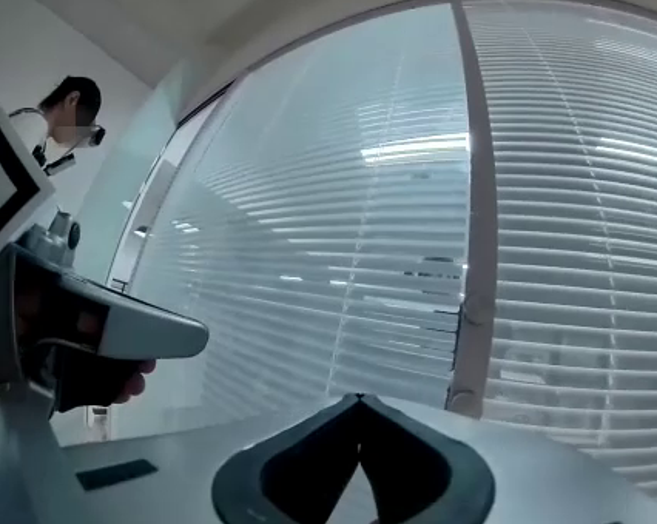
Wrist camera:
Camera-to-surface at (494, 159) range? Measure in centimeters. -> ~27.6 cm
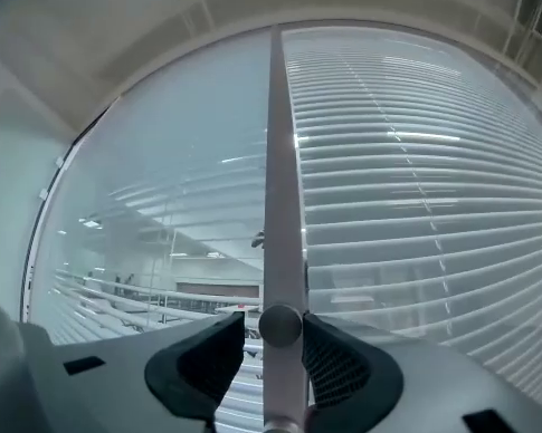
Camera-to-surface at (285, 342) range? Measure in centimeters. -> ~9.9 cm
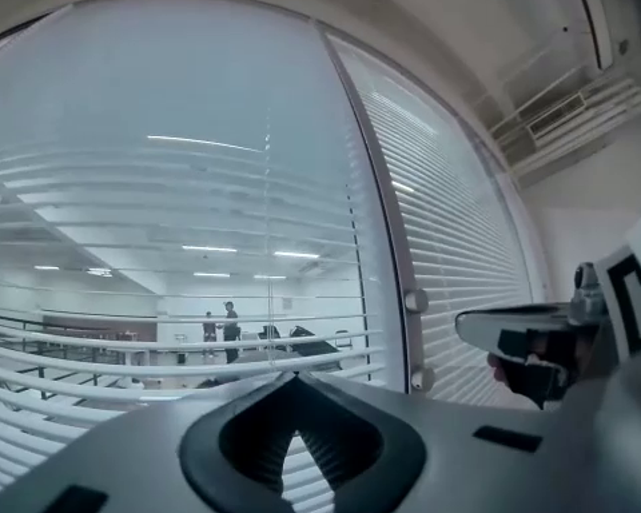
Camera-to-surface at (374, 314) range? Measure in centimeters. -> ~24.6 cm
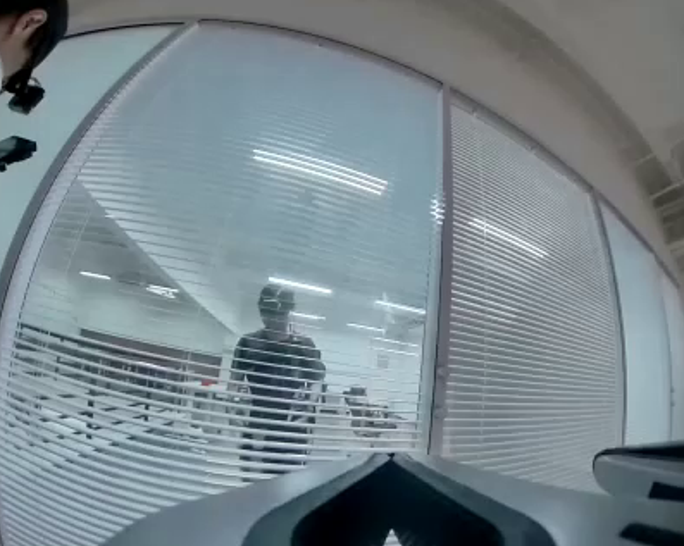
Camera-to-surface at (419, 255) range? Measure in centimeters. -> ~66.9 cm
